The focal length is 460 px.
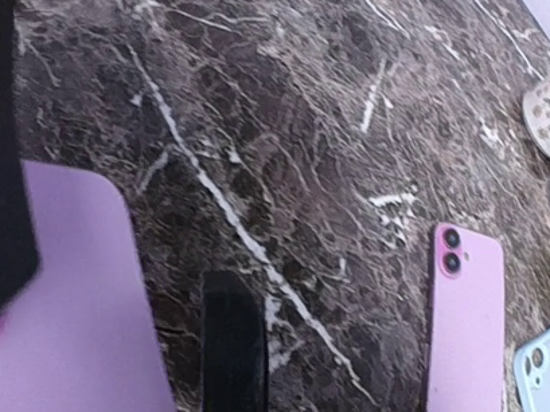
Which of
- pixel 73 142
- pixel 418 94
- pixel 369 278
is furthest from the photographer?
pixel 418 94

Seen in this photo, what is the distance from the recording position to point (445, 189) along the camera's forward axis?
336 mm

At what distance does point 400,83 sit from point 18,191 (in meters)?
0.336

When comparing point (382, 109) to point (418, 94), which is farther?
point (418, 94)

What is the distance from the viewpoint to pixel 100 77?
0.273 meters

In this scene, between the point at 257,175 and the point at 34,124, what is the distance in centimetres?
14.1

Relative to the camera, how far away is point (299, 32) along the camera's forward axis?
343 millimetres

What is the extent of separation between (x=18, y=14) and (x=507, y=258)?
0.410 m

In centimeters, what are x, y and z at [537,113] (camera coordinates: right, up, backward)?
(25.1, 9.2, -38.8)

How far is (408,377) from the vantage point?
0.888 feet

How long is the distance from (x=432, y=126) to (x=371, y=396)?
8.44 inches

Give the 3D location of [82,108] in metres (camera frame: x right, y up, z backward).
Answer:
(-0.116, 0.062, -0.261)

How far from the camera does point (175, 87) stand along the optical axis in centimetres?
28.8

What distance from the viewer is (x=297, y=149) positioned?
30.1 centimetres

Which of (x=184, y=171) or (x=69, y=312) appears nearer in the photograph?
(x=69, y=312)

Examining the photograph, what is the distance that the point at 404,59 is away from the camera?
1.231 ft

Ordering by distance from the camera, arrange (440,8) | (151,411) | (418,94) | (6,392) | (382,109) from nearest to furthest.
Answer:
(6,392) → (151,411) → (382,109) → (418,94) → (440,8)

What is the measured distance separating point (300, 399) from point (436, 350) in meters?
0.098

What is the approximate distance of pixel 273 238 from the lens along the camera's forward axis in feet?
0.894

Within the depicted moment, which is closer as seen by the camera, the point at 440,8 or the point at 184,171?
the point at 184,171

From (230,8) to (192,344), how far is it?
24.5 centimetres

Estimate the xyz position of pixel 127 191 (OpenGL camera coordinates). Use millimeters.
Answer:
(-83, 9, -252)

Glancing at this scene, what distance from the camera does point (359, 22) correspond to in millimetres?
374
